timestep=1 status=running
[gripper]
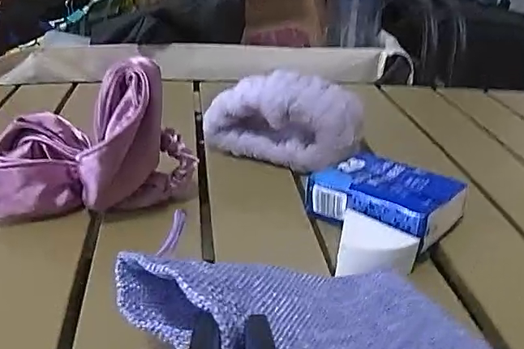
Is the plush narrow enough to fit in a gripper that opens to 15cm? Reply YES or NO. YES
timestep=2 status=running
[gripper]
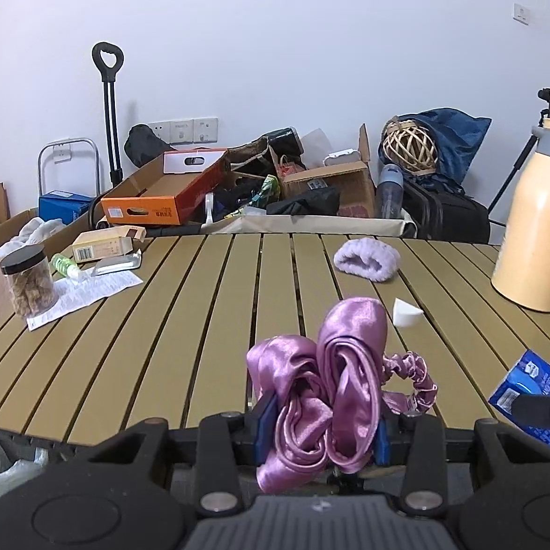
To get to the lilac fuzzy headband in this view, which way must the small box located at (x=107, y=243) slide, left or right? Right
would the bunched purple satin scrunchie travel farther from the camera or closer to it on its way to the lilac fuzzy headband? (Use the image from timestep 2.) Farther
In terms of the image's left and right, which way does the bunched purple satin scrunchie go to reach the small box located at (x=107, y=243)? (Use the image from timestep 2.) Left
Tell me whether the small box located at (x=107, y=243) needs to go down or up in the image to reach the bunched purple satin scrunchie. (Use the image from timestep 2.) Down
